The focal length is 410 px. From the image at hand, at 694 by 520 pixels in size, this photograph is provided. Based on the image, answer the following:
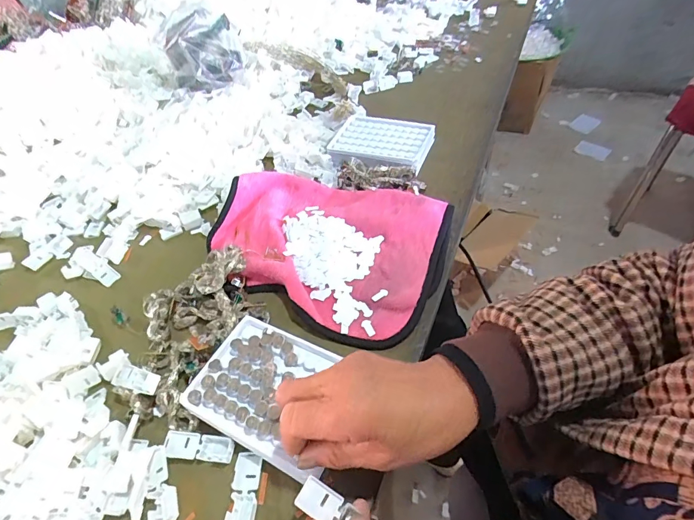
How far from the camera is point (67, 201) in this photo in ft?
1.840

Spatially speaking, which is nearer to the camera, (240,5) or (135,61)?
(135,61)

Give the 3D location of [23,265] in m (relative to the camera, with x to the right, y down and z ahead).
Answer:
(-0.398, 0.007, 0.499)

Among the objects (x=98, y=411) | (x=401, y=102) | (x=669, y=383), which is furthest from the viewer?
(x=401, y=102)

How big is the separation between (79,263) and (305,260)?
0.270m

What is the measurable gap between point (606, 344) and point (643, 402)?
41 mm

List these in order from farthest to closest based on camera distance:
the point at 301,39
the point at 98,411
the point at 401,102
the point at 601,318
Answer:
the point at 301,39
the point at 401,102
the point at 98,411
the point at 601,318

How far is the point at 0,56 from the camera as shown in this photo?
28.84 inches

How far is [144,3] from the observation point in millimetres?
922

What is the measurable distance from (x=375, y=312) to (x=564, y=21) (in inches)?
54.65

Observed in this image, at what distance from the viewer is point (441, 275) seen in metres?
0.430

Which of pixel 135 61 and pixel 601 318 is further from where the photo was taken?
pixel 135 61

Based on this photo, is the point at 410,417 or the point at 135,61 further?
the point at 135,61

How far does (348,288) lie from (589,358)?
0.223 metres

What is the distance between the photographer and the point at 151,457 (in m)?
0.322

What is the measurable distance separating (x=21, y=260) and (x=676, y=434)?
2.166ft

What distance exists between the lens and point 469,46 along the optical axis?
2.590ft

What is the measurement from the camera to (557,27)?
133.4cm

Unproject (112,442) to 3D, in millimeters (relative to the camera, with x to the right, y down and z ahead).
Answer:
(-194, 151, 335)

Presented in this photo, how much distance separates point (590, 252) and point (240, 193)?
125.7 centimetres

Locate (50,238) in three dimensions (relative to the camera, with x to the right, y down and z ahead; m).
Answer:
(-0.385, -0.028, 0.527)

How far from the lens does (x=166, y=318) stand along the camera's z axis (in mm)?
424

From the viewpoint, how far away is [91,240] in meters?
0.521
